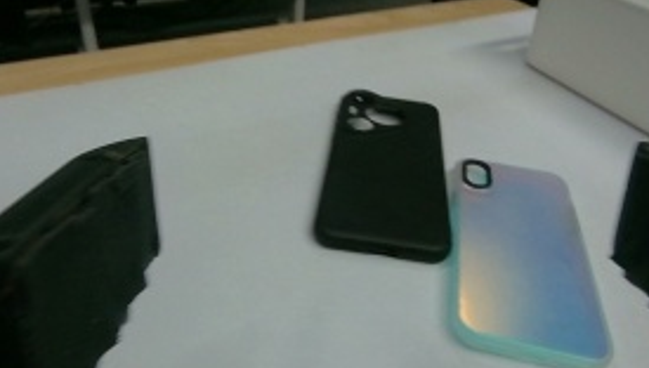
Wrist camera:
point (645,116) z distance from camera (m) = 0.400
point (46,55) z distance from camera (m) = 1.689
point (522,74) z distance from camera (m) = 0.476
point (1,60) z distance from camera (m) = 1.631
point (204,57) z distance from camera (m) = 0.482
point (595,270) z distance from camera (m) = 0.286
